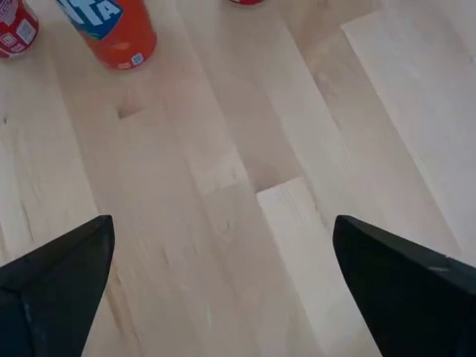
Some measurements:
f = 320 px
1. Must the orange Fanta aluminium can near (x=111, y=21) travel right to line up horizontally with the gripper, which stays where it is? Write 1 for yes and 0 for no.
1
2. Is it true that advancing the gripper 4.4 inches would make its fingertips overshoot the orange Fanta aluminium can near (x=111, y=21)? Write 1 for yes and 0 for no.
0
